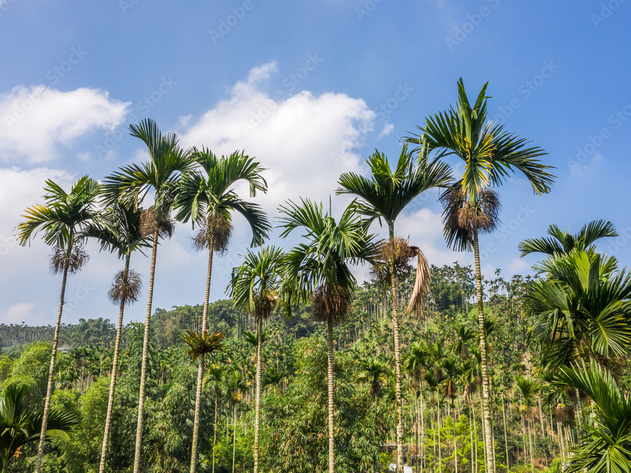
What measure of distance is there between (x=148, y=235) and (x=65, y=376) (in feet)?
131

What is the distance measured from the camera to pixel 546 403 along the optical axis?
16.4 m

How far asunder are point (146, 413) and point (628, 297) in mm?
30259

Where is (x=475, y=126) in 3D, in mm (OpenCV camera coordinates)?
(4224, -2914, 11400)

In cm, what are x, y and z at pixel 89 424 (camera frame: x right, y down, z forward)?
(-1509, 1253, 2929)

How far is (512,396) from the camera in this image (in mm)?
63599

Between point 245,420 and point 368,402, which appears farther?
point 245,420

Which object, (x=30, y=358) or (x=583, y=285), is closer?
(x=583, y=285)

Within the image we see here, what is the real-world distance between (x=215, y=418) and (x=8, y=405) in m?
24.1

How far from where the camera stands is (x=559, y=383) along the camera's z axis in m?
7.80

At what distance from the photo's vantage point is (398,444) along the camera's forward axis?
36.8 feet

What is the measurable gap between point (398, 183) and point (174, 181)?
30.6ft

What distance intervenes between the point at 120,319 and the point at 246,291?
5.38 meters

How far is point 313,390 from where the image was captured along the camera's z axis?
2218cm

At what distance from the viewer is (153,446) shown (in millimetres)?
30710

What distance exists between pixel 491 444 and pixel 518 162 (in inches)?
278

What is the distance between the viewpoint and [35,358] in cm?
3509

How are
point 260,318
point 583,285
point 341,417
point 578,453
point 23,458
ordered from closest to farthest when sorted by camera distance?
point 578,453 → point 583,285 → point 260,318 → point 341,417 → point 23,458

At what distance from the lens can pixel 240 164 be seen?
17.6 meters

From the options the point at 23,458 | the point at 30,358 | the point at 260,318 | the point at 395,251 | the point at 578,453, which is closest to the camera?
the point at 578,453

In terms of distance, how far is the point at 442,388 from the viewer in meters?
40.1

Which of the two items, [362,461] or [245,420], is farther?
[245,420]

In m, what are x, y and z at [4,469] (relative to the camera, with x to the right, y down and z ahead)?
(-7.87, 5.89, 11.16)
